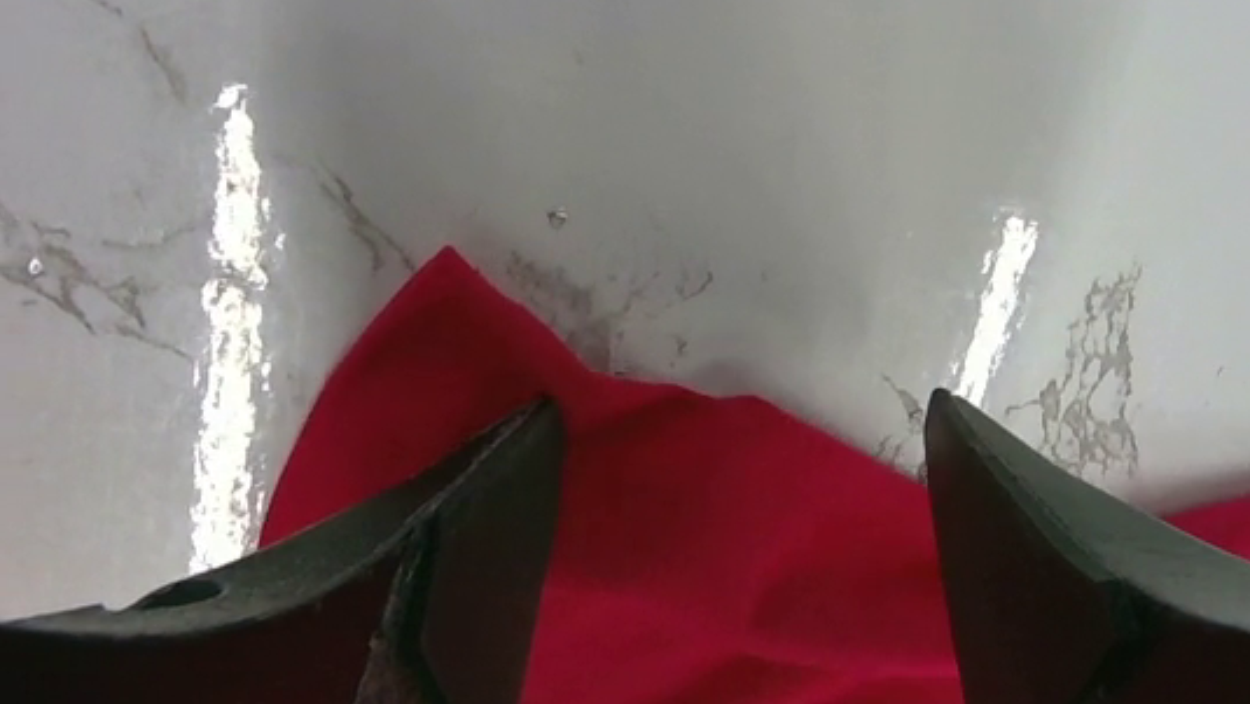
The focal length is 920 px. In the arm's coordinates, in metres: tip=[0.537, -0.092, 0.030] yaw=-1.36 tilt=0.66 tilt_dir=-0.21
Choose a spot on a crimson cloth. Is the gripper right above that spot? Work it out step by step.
Crimson cloth: at (744, 688)
Where the gripper would land: (719, 388)
Gap right in the picture ~ 0.004 m
Gap up in the picture ~ -0.063 m
Picture right, in the arm's axes = (cos(yaw), sin(yaw)) = (cos(-1.36), sin(-1.36)) = (0.209, -0.978)
Picture up, in the arm's axes = (-sin(yaw), cos(yaw)) = (0.978, 0.209)
Move = gap right * picture right + gap up * picture up = 0.004 * (0.209, -0.978) + (-0.063) * (0.978, 0.209) = (-0.061, -0.017) m
Target = tip + move = (0.537, -0.092) + (-0.061, -0.017) = (0.476, -0.109) m
Length of the move = sqrt((-0.061)**2 + (-0.017)**2) = 0.063 m
Lined up (within 0.02 m)? 0.063 >= 0.02, so no
